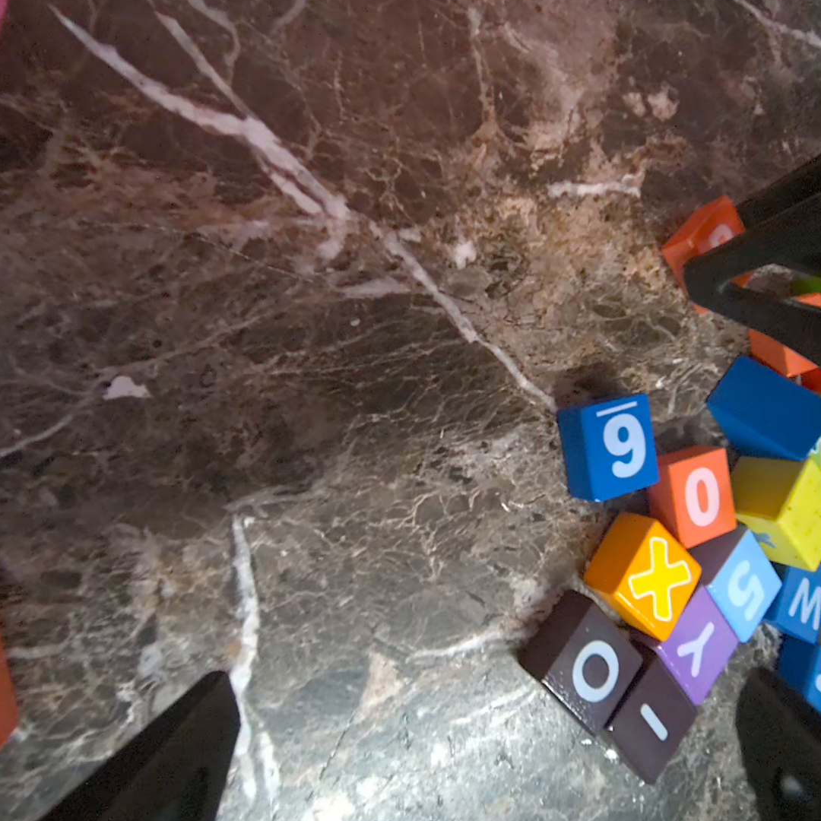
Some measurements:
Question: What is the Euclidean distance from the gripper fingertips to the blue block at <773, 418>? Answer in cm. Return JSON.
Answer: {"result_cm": 16.2}

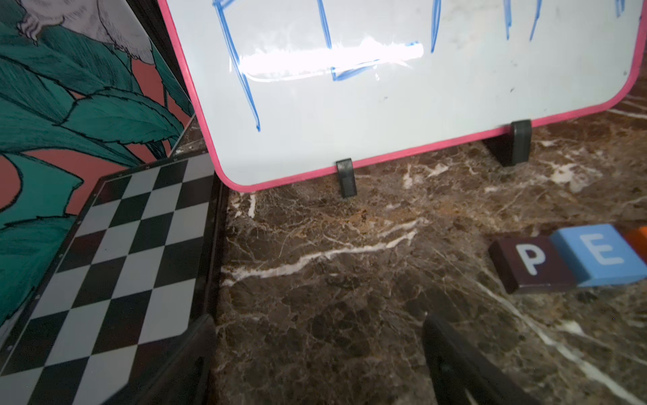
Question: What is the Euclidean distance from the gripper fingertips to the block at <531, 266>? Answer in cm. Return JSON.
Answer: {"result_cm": 13.4}

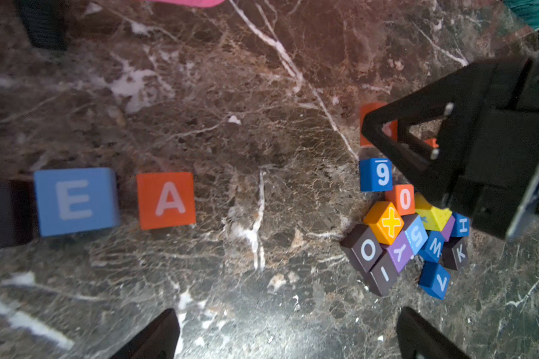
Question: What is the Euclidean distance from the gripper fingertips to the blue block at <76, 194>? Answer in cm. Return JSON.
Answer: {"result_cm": 11.9}

